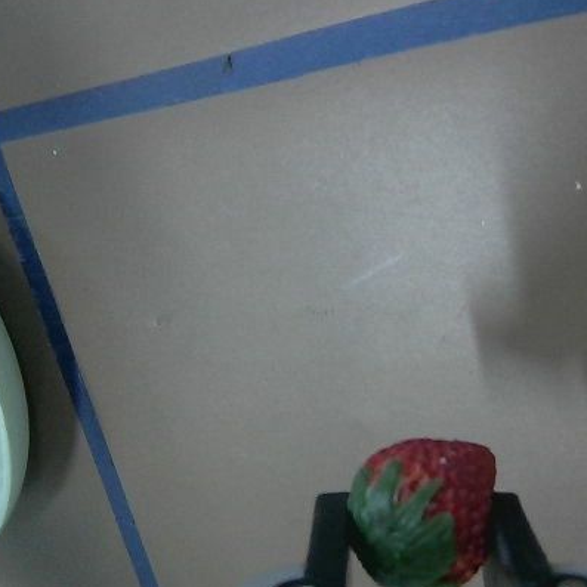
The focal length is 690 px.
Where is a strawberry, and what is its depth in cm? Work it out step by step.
Location: (419, 499)
Edge pixels: (352, 515), (488, 524)
Span in pixels = √((488 − 352)² + (524 − 515)²) = 136 px
Physical span ≈ 2.8 cm
Distance from the camera = focal length × physical span ÷ span in pixels = 690 × 2.8 ÷ 136 = 14.2 cm
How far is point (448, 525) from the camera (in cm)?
13.5
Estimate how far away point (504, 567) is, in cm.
12.8
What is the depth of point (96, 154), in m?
0.215
